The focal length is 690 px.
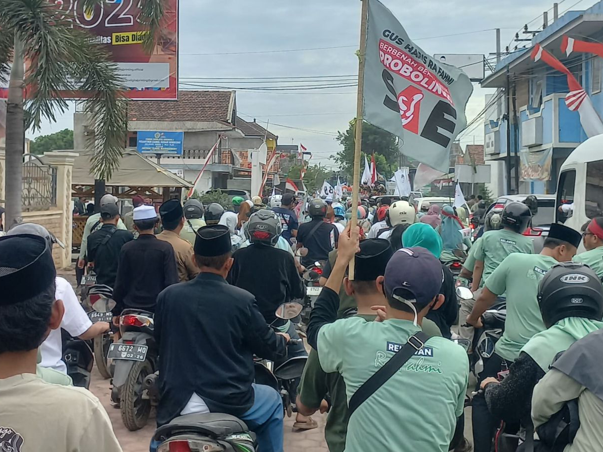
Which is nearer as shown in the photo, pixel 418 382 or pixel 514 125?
pixel 418 382

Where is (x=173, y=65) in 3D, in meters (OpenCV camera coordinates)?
(-3.33, -4.18, 18.13)

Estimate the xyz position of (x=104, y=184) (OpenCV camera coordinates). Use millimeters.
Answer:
(-4329, -922, 15284)

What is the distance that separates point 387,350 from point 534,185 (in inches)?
1083

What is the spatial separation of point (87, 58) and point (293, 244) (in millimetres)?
4785

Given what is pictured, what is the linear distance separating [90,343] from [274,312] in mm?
2721

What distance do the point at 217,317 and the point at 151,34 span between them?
10.3m

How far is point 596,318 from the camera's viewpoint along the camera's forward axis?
304cm

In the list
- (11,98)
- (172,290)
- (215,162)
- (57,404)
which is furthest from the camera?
(215,162)

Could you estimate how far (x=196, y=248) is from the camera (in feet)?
12.5

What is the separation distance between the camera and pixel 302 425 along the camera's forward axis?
5962 mm

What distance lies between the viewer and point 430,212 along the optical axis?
10.1 m

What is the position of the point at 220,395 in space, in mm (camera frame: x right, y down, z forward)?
(-413, 869, 3564)

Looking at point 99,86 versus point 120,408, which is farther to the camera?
point 99,86

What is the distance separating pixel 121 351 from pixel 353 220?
2560mm

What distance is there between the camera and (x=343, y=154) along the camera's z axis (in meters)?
75.2

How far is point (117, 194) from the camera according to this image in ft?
67.2

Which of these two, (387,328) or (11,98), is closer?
(387,328)

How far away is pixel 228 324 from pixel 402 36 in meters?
2.38

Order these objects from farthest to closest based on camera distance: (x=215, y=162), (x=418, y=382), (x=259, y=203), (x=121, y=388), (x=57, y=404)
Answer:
(x=215, y=162) > (x=259, y=203) > (x=121, y=388) > (x=418, y=382) > (x=57, y=404)

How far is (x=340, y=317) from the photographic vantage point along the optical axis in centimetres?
471

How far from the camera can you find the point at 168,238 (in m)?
6.40

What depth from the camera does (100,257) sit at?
24.9 feet
